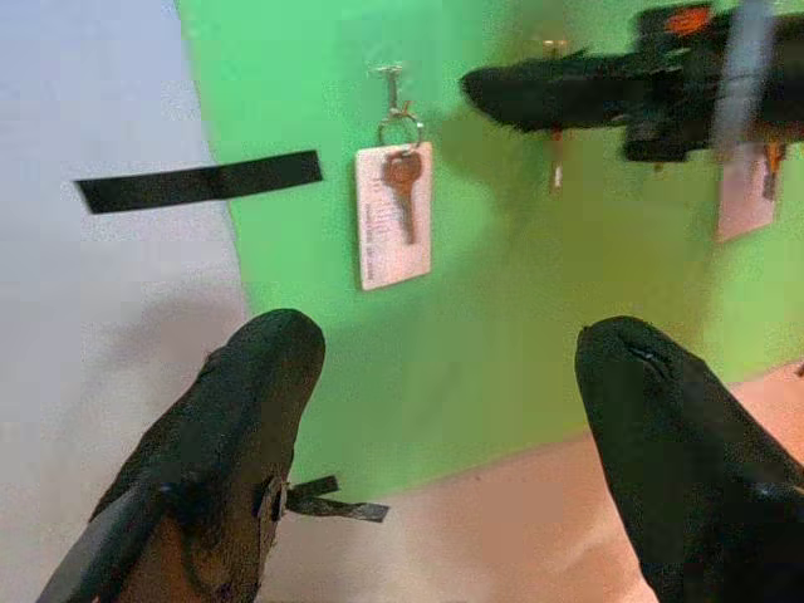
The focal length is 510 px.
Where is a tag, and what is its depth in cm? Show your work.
Pixel: (392, 260)
Edge pixels: (358, 217), (430, 215)
Size in pixels = √((430 − 358)² + (217 − 215)²) = 72 px
True size ≈ 4.5 cm
Depth = focal length × true size ÷ size in pixels = 510 × 4.5 ÷ 72 = 31.9 cm
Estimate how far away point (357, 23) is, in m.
0.254
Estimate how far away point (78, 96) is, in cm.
23.5
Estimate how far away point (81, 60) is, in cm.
22.9
